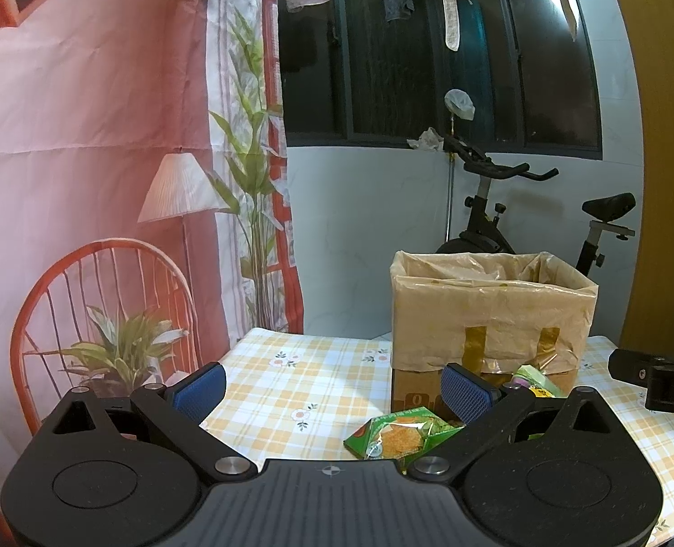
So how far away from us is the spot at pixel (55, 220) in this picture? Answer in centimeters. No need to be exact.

It's about 31 cm away.

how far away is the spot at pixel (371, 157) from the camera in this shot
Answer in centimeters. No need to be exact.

Its depth is about 151 cm.

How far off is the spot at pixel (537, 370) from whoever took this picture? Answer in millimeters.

Depth: 360 mm.

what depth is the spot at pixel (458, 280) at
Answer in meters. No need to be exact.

The depth is 0.40 m.

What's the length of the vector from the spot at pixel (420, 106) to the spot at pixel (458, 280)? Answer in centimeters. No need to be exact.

About 173 cm.

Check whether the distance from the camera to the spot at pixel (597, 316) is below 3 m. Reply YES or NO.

YES

